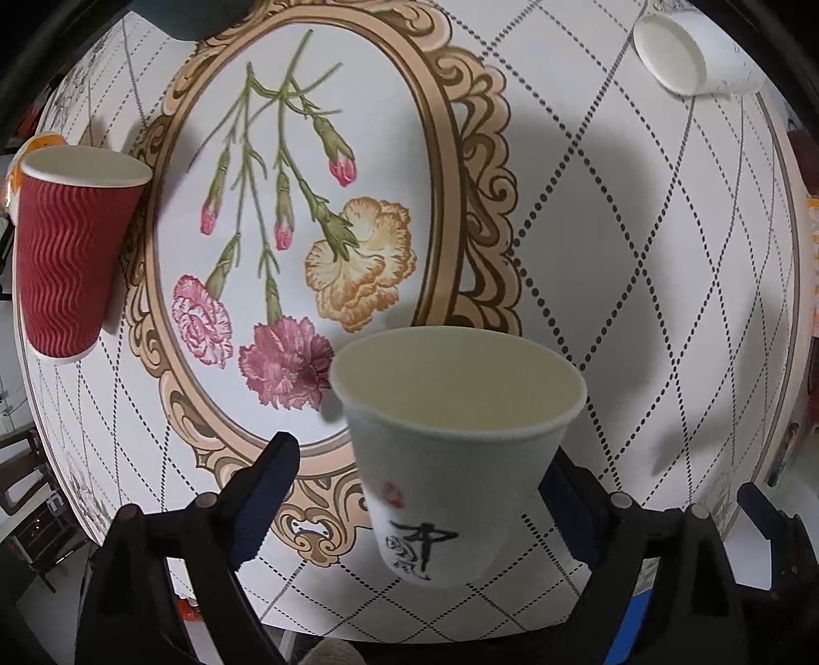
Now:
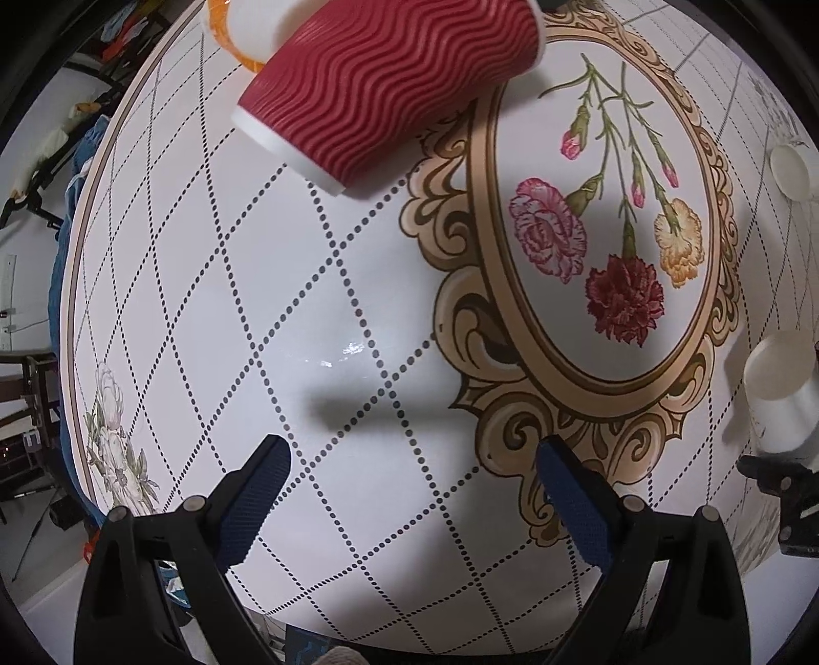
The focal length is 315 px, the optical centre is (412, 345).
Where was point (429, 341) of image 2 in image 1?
[168, 426]
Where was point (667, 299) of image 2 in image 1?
[340, 350]
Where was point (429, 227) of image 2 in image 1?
[142, 348]
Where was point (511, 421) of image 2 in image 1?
[234, 476]
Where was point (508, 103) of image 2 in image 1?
[166, 197]
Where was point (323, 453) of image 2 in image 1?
[162, 495]
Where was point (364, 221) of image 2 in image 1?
[119, 350]
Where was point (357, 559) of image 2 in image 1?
hidden
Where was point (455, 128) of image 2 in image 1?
[137, 251]
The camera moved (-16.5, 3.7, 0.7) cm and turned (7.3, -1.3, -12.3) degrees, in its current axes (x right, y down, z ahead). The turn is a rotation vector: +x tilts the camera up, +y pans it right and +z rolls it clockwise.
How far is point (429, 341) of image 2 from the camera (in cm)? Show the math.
Same point in image 1: (168, 426)
Lens distortion: too large to triangulate
Depth by eye ≈ 13.8 cm
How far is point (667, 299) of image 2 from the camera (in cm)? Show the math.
Same point in image 1: (340, 350)
Lens distortion: too large to triangulate
Depth by eye ≈ 12.5 cm
